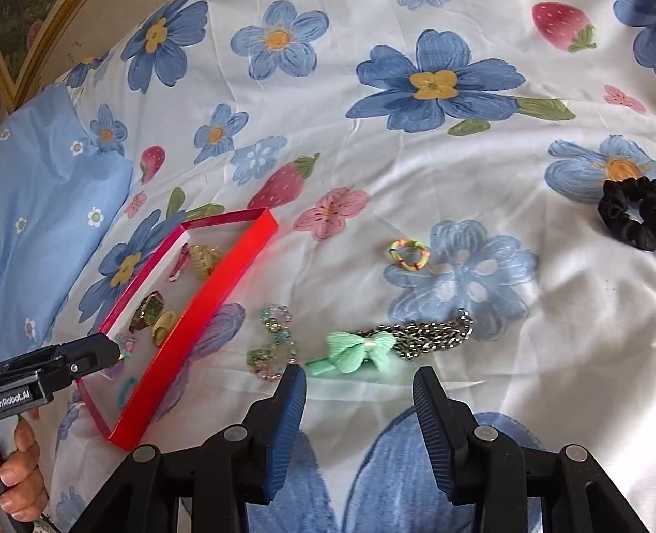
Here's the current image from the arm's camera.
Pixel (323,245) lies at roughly 29.4 centimetres from the camera.
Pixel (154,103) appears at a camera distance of 59.6 centimetres.
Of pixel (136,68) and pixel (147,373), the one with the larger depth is pixel (136,68).
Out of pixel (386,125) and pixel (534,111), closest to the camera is pixel (534,111).
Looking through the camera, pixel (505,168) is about 25.4 centimetres away.
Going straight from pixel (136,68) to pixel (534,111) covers 79.8 centimetres.
